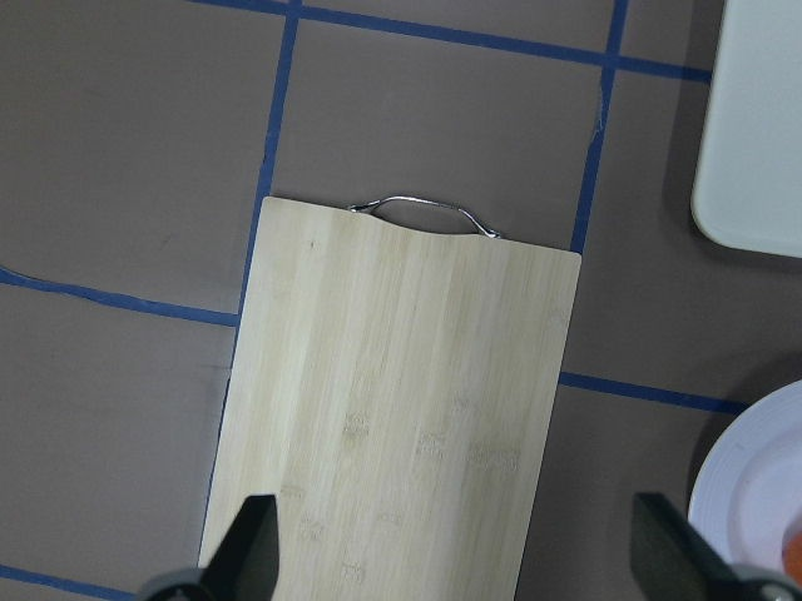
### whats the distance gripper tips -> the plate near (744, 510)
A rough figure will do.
approx. 37 centimetres

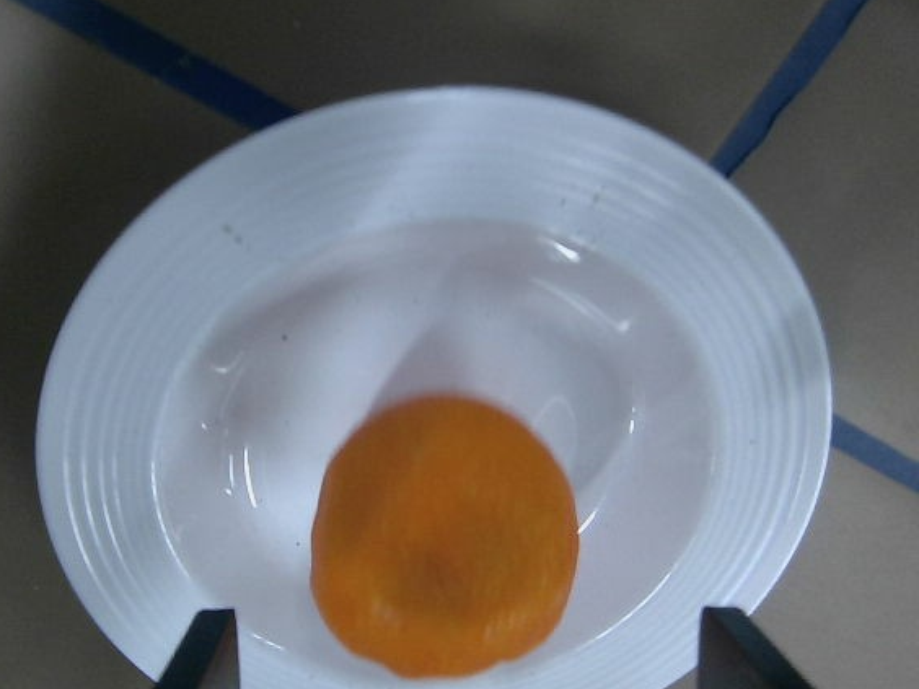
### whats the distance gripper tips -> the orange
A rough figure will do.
approx. 4 centimetres

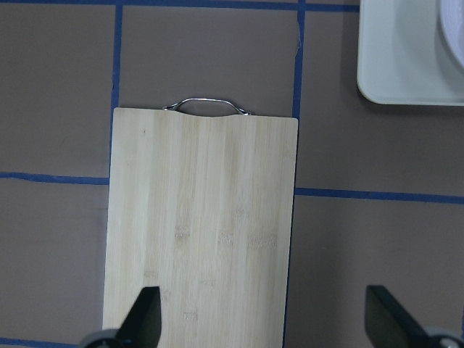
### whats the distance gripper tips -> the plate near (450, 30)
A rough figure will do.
approx. 44 centimetres

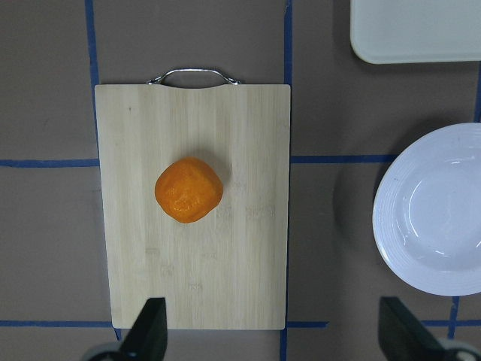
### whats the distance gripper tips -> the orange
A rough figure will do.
approx. 24 centimetres

